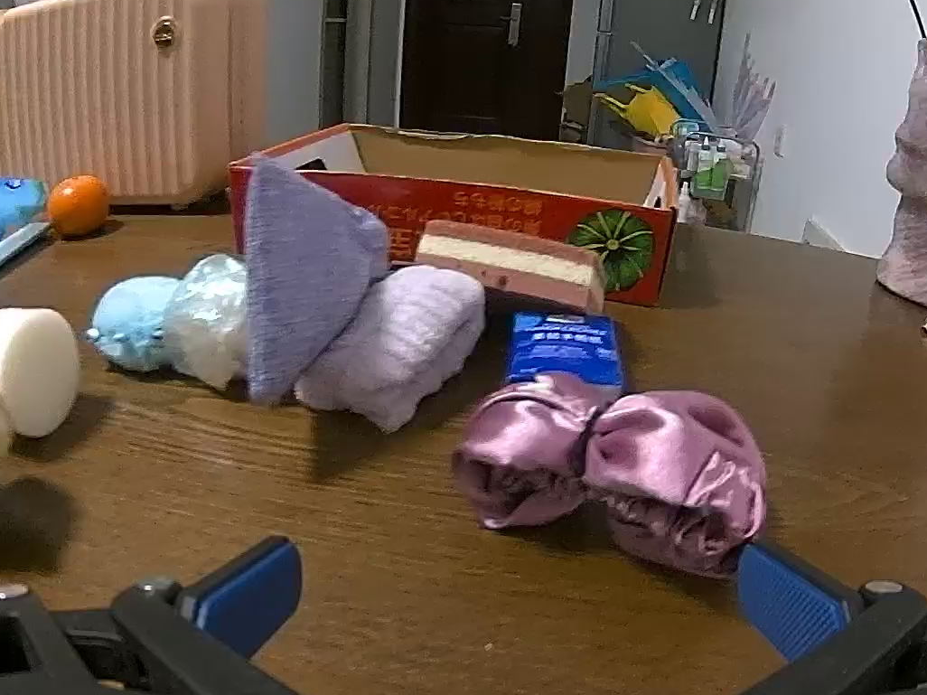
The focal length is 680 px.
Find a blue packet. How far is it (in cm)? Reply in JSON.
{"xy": [566, 349], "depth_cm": 32.2}
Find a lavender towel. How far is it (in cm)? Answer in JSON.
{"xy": [403, 349], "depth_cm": 29.2}
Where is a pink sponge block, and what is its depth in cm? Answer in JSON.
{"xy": [510, 263], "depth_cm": 35.1}
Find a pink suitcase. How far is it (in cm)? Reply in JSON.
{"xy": [124, 87], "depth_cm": 50.4}
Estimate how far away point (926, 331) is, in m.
0.47
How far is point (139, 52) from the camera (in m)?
0.49
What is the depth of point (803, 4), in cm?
152.6
